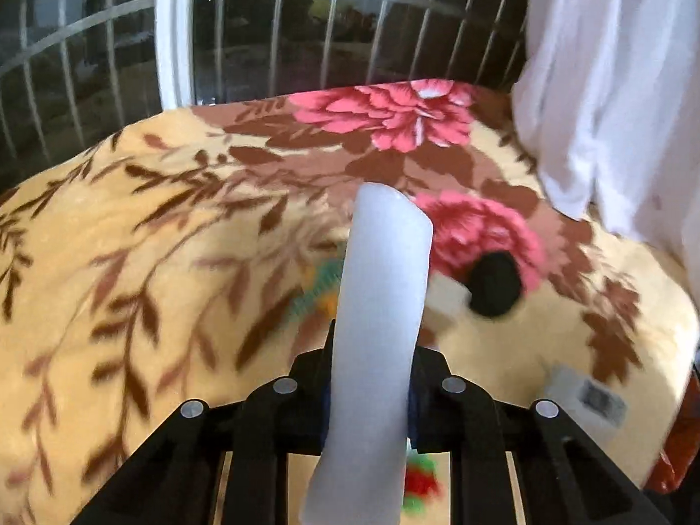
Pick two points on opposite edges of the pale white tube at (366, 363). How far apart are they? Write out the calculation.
Actual size ≈ 2.3 cm
Endpoints: (331, 357), (410, 371)
Size in the image = √((410 − 331)² + (371 − 357)²) = 80 px
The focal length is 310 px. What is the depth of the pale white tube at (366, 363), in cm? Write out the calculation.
Distance = focal length × actual size ÷ size in the image = 310 × 2.3 ÷ 80 = 8.9 cm
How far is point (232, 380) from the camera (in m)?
0.19
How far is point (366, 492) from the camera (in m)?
0.06
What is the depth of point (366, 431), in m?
0.07
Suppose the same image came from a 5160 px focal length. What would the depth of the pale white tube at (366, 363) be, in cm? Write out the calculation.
Distance = focal length × actual size ÷ size in the image = 5160 × 2.3 ÷ 80 = 148.3 cm
